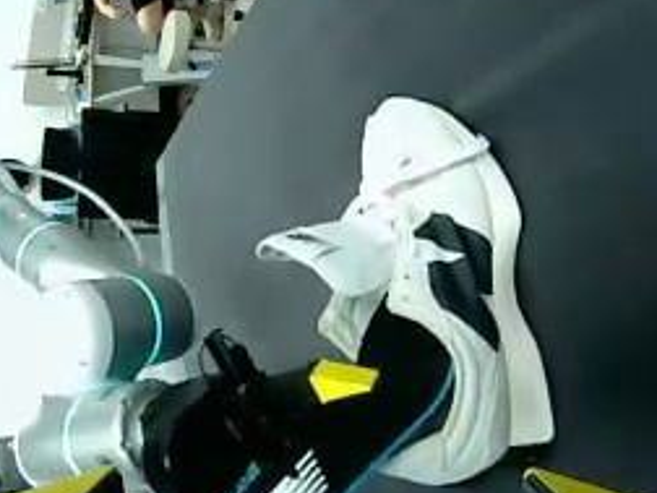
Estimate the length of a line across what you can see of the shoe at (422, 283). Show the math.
True size ≈ 21.1 cm
Edges: (363, 181), (516, 445)
Apparent size = √((516 − 363)² + (445 − 181)²) = 305 px
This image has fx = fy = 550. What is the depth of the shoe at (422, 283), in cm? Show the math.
Depth = focal length × true size / apparent size = 550 × 21.1 / 305 = 38.0 cm
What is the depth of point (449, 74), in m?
0.42
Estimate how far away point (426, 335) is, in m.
0.35
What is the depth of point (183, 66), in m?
2.59
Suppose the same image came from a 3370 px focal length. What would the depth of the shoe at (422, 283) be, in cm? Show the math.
Depth = focal length × true size / apparent size = 3370 × 21.1 / 305 = 233.1 cm
